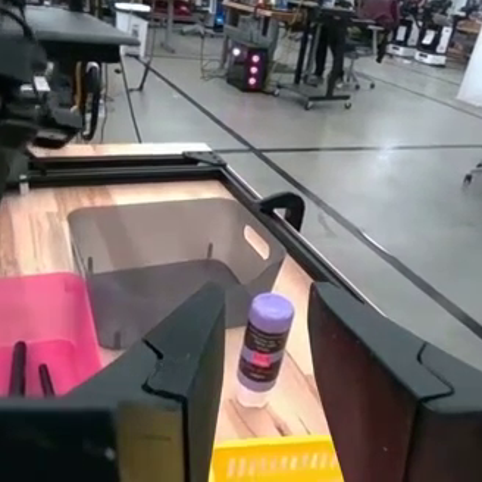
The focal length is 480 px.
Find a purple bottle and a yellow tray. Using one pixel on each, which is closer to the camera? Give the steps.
Purple bottle: pixel (271, 310), depth ≈ 35.8 cm
Yellow tray: pixel (297, 459), depth ≈ 30.9 cm
Depths: 30.9 < 35.8
Closer to the camera: yellow tray
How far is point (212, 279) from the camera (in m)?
0.554
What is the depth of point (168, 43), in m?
6.416
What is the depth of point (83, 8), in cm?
147.9
